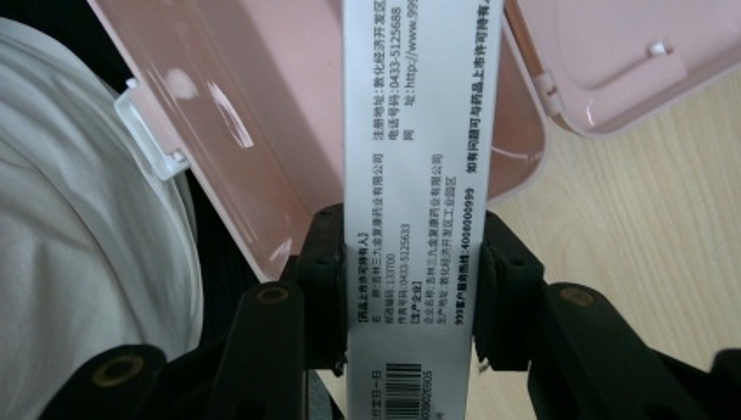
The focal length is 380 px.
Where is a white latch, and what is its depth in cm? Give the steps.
Location: (163, 167)
Edge pixels: (124, 94), (176, 174)
Apparent span = sqrt((176 - 124)**2 + (174 - 94)**2) = 95 px
True span ~ 4.6 cm
Depth = focal length * true span / apparent span = 380 * 4.6 / 95 = 18.4 cm
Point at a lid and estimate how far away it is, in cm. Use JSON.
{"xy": [621, 55], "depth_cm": 20.6}
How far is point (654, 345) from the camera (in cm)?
35.1
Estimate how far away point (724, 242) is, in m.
0.331
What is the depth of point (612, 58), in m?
0.205
